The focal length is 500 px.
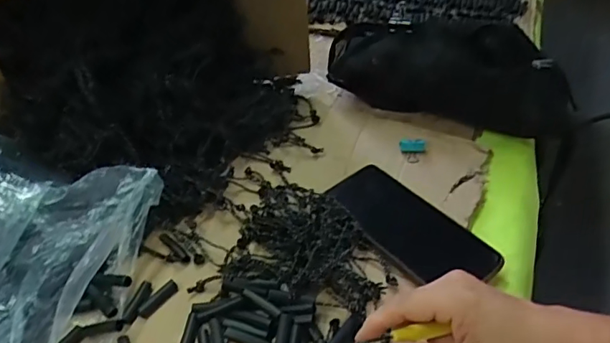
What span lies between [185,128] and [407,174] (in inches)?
9.01

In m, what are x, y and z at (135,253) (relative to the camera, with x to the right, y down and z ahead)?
(-0.151, 0.073, 0.443)

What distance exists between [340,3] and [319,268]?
52.9 centimetres

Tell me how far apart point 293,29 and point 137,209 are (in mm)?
266

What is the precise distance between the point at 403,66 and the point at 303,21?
0.12 m

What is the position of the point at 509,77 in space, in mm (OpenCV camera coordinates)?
(227, -104, 553)

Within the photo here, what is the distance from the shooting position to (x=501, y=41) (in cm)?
57.4

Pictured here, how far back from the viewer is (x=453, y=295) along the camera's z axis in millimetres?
297

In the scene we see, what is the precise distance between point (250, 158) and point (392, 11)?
432mm

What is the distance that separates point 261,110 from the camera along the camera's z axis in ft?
1.77

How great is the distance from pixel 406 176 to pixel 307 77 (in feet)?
0.71

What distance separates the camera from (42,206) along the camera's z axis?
0.39m

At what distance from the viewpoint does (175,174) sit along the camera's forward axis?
1.535 ft

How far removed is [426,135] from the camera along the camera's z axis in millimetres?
559

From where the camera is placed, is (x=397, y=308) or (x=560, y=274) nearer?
(x=397, y=308)

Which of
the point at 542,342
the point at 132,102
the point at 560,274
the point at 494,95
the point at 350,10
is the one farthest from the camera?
the point at 560,274

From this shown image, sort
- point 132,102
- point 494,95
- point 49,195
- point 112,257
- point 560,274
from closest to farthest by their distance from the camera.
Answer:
point 49,195 < point 112,257 < point 132,102 < point 494,95 < point 560,274

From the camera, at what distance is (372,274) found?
42.6cm

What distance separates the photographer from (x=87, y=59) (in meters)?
0.46

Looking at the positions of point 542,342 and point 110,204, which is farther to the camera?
point 110,204

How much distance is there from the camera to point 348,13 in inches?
30.74

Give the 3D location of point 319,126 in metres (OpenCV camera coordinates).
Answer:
(0.017, -0.051, 0.569)
